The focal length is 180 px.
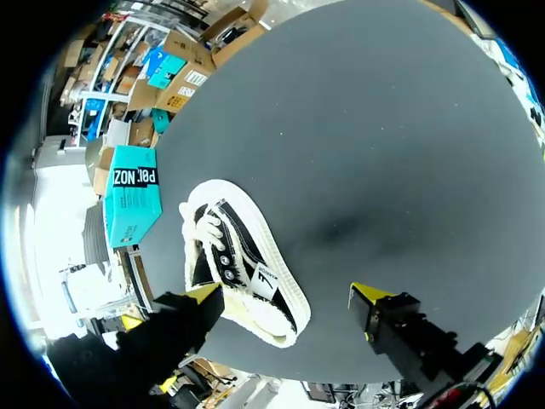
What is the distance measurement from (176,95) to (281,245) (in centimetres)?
146.0

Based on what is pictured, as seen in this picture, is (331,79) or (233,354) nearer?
(331,79)

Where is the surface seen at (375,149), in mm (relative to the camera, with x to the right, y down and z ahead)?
(102, -76, 171)

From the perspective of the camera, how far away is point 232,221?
21.8cm

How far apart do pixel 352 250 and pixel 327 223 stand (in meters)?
0.04

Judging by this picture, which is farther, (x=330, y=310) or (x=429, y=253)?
(x=330, y=310)

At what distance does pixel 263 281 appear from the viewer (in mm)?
194

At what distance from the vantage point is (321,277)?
21.2 centimetres

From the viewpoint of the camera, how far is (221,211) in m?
0.22

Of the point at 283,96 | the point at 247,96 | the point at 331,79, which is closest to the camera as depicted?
the point at 331,79

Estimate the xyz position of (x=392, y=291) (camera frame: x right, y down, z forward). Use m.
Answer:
(0.128, 0.088, 0.170)

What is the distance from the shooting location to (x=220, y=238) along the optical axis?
0.20 meters

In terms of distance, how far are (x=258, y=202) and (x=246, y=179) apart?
40mm

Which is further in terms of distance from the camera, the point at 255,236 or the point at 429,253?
the point at 255,236

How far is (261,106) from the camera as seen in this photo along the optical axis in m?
0.23

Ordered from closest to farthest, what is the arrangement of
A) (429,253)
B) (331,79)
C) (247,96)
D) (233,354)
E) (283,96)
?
(429,253)
(331,79)
(283,96)
(247,96)
(233,354)

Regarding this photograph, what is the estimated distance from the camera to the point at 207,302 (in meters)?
0.08

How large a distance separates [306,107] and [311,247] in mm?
182

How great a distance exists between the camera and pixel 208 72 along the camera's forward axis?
0.88m

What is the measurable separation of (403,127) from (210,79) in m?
0.40

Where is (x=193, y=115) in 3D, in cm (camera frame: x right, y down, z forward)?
(-20.7, -23.3, 32.2)

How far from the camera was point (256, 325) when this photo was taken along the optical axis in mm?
206

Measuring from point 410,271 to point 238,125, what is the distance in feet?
1.04
